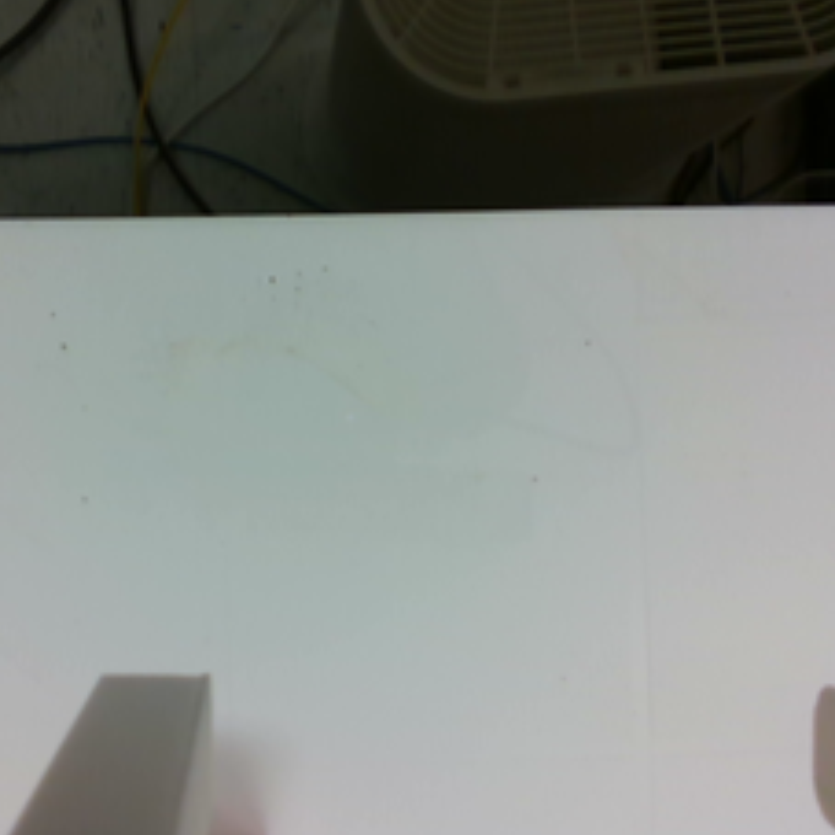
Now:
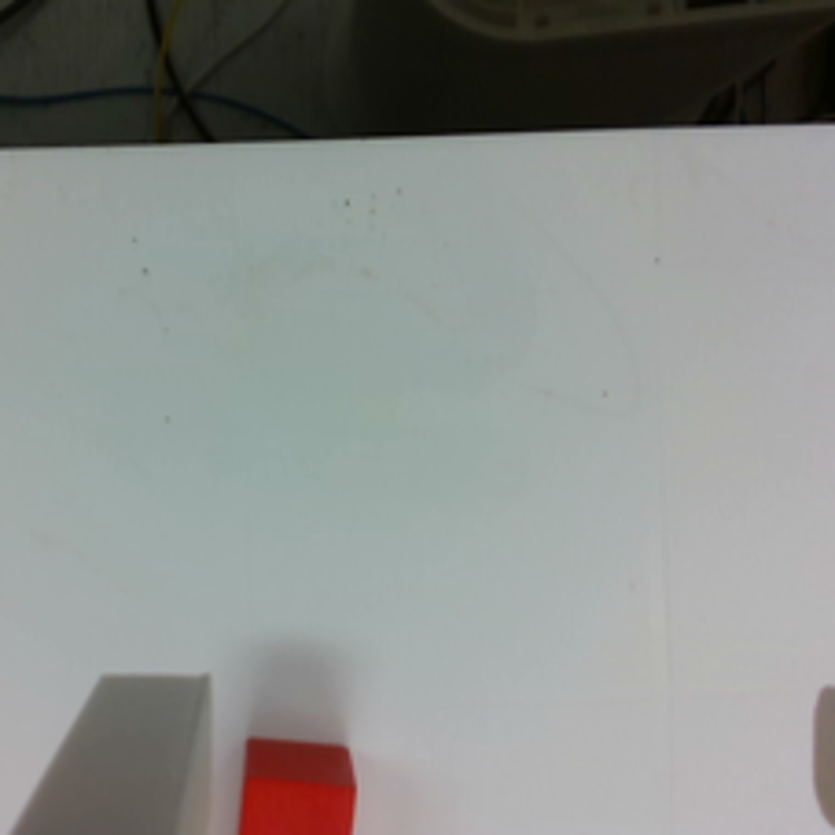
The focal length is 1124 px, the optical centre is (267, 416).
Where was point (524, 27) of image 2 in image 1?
[495, 87]
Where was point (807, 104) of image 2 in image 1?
[784, 162]
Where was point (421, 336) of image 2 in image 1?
[354, 416]
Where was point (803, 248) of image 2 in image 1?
[745, 332]
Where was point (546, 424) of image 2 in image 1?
[482, 509]
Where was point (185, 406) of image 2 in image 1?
[110, 486]
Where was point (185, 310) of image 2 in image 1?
[112, 387]
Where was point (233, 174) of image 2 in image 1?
[163, 249]
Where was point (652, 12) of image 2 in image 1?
[623, 74]
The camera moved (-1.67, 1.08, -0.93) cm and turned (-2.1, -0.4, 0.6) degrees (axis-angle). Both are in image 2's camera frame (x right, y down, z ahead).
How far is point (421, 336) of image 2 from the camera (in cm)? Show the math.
In image 1: (354, 416)
Lens distortion: small
With the camera's turn undone = (354, 416) rotated by (2.1, 0.4, -0.6) degrees = (362, 374)
Parallax in x = 362 - 421 = -59 px
Pixels from centre = 362 - 267 = 95 px
Depth = (focal length × move right - pixels from centre × move ahead) / parallax = (1124 × (-1.67) - 95 × (-0.93)) / (-59) = (-1877.08 - (-88.35)) / (-59) = -1788.73 / (-59) = 30.3 cm
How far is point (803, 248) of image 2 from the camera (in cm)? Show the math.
In image 1: (745, 332)
Lens distortion: small
With the camera's turn undone = (745, 332) rotated by (2.1, 0.4, -0.6) degrees = (755, 285)
Parallax in x = 755 - 803 = -48 px
Pixels from centre = 755 - 267 = 488 px
Depth = (focal length × move right - pixels from centre × move ahead) / parallax = (1124 × (-1.67) - 488 × (-0.93)) / (-48) = (-1877.08 - (-453.84)) / (-48) = -1423.24 / (-48) = 29.7 cm
